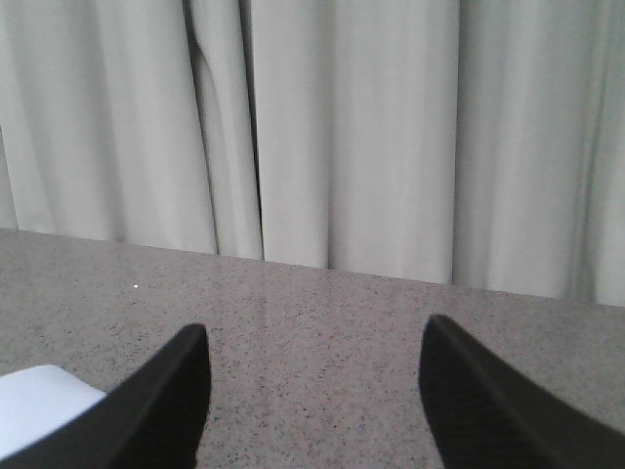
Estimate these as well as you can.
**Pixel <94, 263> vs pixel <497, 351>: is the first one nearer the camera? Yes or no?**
no

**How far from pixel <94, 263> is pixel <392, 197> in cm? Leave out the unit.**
43

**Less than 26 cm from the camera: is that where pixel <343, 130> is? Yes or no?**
no

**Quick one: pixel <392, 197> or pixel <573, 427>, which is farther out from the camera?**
pixel <392, 197>

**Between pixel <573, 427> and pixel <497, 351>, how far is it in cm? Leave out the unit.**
45

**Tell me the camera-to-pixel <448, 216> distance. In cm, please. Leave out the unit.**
61

